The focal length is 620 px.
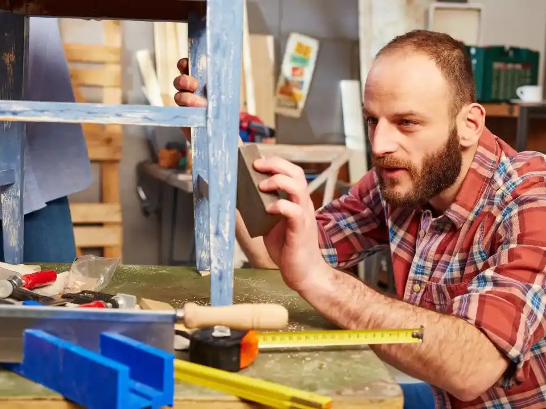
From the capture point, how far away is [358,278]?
1.07 metres

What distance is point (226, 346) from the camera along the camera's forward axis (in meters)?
0.73

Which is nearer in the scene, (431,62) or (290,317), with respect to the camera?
(290,317)

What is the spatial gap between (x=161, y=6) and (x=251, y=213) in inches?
18.3

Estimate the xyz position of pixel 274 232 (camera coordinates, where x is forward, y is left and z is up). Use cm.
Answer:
(94, 0, -4)

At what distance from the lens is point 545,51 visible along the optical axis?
13.8 feet

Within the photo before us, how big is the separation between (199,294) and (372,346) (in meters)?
0.32

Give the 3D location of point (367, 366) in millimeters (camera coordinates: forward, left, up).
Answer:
(797, -120, -207)

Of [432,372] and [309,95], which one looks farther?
[309,95]

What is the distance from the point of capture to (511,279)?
3.26 feet

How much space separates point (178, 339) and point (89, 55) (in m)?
2.64

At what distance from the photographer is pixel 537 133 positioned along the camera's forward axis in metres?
3.62

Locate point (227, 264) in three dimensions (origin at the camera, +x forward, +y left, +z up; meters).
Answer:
(0.86, 0.06, -0.08)

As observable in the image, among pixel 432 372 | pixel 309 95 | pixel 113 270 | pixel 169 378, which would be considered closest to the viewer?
pixel 169 378

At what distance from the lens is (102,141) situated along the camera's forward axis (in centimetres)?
308

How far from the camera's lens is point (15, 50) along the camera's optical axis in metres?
1.26

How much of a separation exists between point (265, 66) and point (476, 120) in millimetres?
2518

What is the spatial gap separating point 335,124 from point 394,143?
107 inches

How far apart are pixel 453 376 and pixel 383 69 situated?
0.64 metres

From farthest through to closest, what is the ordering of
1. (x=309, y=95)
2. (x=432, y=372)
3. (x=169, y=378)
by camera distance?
(x=309, y=95) > (x=432, y=372) > (x=169, y=378)

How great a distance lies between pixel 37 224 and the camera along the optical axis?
1502 mm

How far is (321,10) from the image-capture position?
383 cm

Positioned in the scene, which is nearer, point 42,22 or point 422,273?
point 422,273
